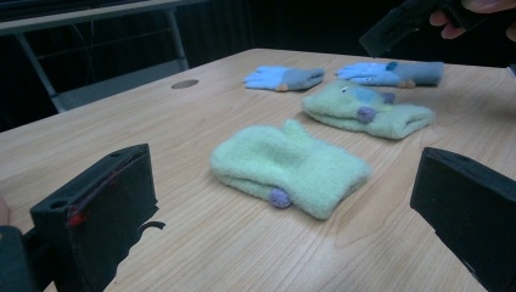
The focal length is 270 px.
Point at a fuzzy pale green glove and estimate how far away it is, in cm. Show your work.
Location: (348, 106)
Endpoints: (313, 95), (421, 128)
Size in the image = √((421 - 313)² + (128 - 95)²) = 113 px
Actual size ≈ 10.8 cm
Depth = focal length · actual size / size in the image = 270 · 10.8 / 113 = 25.8 cm
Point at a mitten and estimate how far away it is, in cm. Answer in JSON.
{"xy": [276, 163], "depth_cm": 19.6}
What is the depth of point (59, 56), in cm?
139.4
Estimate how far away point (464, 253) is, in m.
0.071
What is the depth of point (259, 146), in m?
0.207
